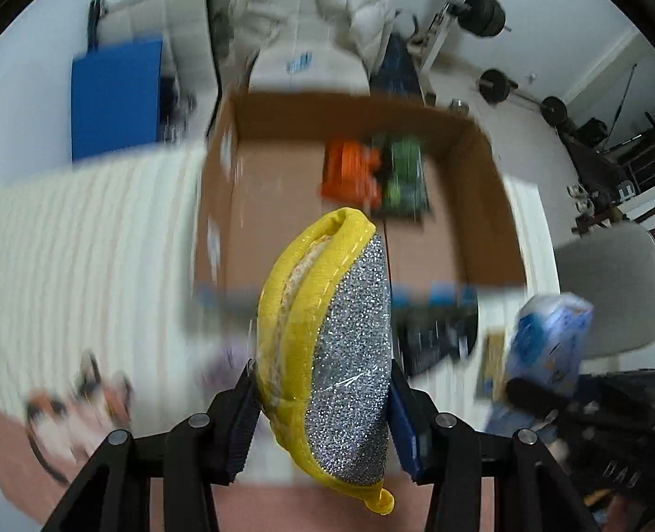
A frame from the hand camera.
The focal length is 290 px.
More than 22 inches between the camera and the spot at pixel (141,285)?
=> no
More than 1.5 inches between the camera and the spot at pixel (356,431)?
=> yes
More than 33 inches between the camera and the spot at pixel (342,124)?
=> no
More than 30 inches between the camera and the spot at pixel (526,100)?
=> yes
More than 2 inches between the camera and the spot at pixel (346,340)?
=> yes
More than 8.3 inches between the camera and the spot at pixel (448,172)?
=> yes
